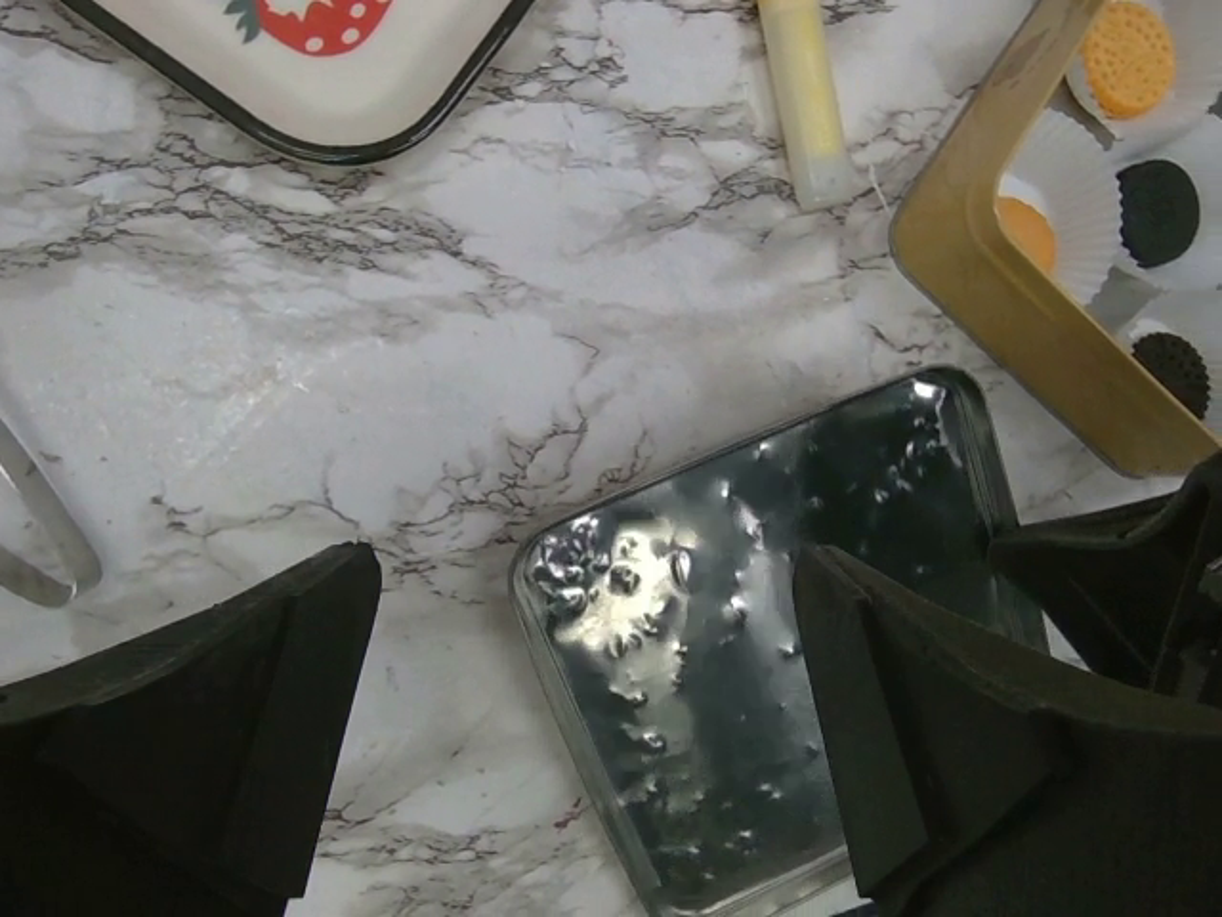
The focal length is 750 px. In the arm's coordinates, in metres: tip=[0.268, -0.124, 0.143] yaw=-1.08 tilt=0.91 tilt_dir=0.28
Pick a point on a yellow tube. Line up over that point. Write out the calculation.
Yellow tube: pixel (804, 85)
Spot straight below the gripper: (505, 520)
Offset right in the image ≈ 0.110 m
Offset up in the image ≈ 0.165 m
Image right, in the arm's axes = (cos(yaw), sin(yaw)) = (cos(-1.08), sin(-1.08)) = (0.471, -0.882)
Image up, in the arm's axes = (-sin(yaw), cos(yaw)) = (0.882, 0.471)
Move = offset right * image right + offset up * image up = 0.110 * (0.471, -0.882) + 0.165 * (0.882, 0.471) = (0.197, -0.019) m
Goal = tip + move = (0.268, -0.124) + (0.197, -0.019) = (0.465, -0.143) m
Length of the move = sqrt(0.197^2 + (-0.019)^2) = 0.198 m
Lined up before moving (within 0.02 m)? 0.198 >= 0.02, so no
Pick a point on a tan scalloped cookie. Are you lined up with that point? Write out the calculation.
Tan scalloped cookie: pixel (1131, 46)
Spot straight below the gripper: (505, 520)
Offset right in the image ≈ 0.262 m
Offset up in the image ≈ 0.200 m
Image right, in the arm's axes = (cos(yaw), sin(yaw)) = (cos(-1.08), sin(-1.08)) = (0.471, -0.882)
Image up, in the arm's axes = (-sin(yaw), cos(yaw)) = (0.882, 0.471)
Move = offset right * image right + offset up * image up = 0.262 * (0.471, -0.882) + 0.200 * (0.882, 0.471) = (0.300, -0.137) m
Goal = tip + move = (0.268, -0.124) + (0.300, -0.137) = (0.568, -0.261) m
Length of the move = sqrt(0.300^2 + (-0.137)^2) = 0.330 m
Lined up (within 0.02 m)? 0.330 >= 0.02, so no
